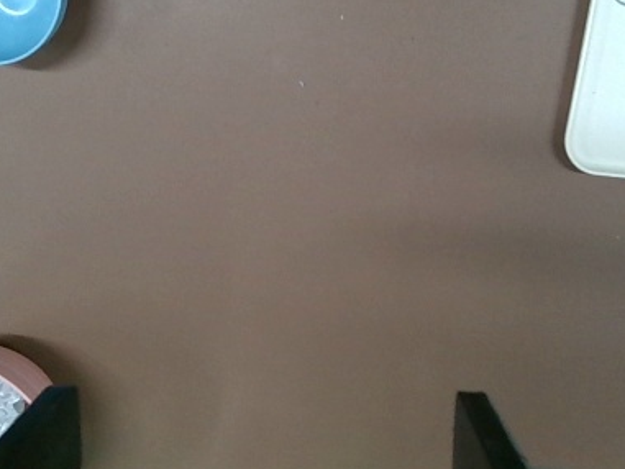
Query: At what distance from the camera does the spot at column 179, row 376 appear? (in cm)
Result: About 68.3 centimetres.
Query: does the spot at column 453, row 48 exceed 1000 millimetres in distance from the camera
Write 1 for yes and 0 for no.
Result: 0
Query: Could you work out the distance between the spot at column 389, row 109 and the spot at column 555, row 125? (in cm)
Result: About 15.6 centimetres.
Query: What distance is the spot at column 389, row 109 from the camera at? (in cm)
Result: About 59.2 centimetres.
